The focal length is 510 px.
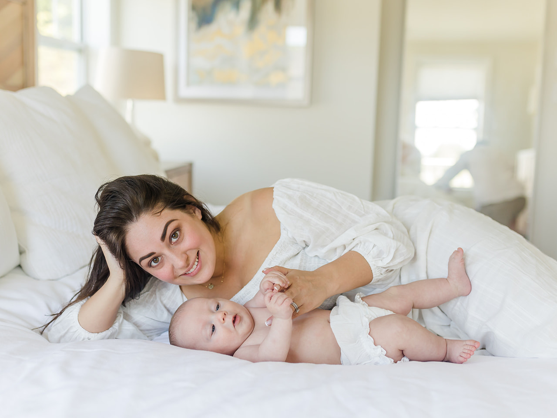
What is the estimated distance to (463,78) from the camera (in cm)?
348

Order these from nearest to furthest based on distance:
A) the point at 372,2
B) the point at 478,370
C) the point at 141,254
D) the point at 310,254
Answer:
1. the point at 478,370
2. the point at 141,254
3. the point at 310,254
4. the point at 372,2

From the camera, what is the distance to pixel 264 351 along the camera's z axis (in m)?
1.02

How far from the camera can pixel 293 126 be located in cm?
357

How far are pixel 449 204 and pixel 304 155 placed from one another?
217 cm

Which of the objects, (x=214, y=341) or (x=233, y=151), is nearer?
(x=214, y=341)

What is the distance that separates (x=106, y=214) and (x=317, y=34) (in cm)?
272

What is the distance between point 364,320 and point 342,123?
103 inches

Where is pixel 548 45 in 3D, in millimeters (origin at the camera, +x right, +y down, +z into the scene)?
(1740, -1052, 3375)

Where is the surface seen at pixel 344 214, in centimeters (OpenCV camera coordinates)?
(18, 1, 137)

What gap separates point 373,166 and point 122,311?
8.91 feet

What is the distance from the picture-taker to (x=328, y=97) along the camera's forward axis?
352 centimetres

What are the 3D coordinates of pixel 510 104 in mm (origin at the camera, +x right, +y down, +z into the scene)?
(1527, -691, 3441)

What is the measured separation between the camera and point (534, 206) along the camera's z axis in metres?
3.54

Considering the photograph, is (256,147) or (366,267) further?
(256,147)

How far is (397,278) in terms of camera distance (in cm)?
135

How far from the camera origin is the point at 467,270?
47.4 inches

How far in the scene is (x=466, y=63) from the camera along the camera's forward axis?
3.46 m

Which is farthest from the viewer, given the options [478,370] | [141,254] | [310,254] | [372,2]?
[372,2]

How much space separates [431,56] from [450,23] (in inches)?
9.3

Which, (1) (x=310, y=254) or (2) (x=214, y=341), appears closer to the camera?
(2) (x=214, y=341)

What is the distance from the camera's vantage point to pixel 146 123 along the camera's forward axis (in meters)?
3.72

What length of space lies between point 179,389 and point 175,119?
3.08 metres
